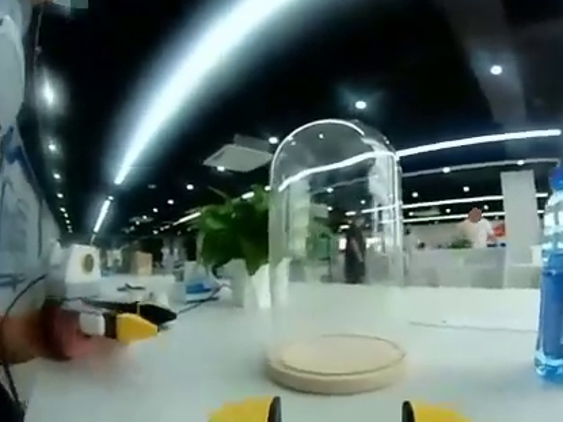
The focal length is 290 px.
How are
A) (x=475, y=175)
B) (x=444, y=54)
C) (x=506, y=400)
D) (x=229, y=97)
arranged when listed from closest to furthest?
(x=506, y=400) → (x=444, y=54) → (x=229, y=97) → (x=475, y=175)

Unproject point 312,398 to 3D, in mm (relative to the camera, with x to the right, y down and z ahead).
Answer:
(20, 158, 206)

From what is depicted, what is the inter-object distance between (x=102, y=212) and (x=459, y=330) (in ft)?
20.753

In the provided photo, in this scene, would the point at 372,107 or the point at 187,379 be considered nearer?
the point at 187,379

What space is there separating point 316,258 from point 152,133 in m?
4.122

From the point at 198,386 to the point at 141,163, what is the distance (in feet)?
16.050

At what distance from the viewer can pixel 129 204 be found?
5413 mm

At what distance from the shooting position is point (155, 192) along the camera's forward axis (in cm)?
550.7

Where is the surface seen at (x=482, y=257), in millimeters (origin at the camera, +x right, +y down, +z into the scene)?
(820, 165, 961)

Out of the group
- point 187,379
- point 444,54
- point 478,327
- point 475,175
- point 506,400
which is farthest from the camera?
point 475,175

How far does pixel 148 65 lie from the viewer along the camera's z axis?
2.494m

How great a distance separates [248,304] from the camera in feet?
2.386

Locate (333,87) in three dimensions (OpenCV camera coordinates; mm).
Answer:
(518, -1441, 3064)

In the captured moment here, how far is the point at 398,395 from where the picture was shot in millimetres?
190

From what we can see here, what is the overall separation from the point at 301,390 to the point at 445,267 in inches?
43.52

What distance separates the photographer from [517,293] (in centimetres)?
62.3

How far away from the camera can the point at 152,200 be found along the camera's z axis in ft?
18.002

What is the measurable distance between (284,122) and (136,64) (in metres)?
2.113

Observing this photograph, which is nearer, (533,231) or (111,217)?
(533,231)

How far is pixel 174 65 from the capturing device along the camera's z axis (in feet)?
8.425

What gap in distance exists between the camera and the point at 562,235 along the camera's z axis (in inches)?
6.06

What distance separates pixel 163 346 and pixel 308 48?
2.819m
